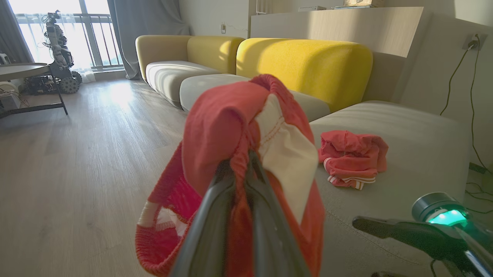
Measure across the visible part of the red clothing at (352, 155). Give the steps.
Real span ~ 12.4 cm
Edge pixels: (348, 186), (356, 134)
Apparent span = sqrt((356 - 348)**2 + (186 - 134)**2) = 53 px
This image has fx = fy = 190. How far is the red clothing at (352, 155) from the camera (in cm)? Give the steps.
Depth = focal length * real span / apparent span = 190 * 12.4 / 53 = 44.5 cm
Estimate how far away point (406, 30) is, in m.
1.012
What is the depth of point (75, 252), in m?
0.630
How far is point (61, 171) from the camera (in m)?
1.010
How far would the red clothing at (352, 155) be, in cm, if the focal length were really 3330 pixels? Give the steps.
Depth = focal length * real span / apparent span = 3330 * 12.4 / 53 = 779.1 cm
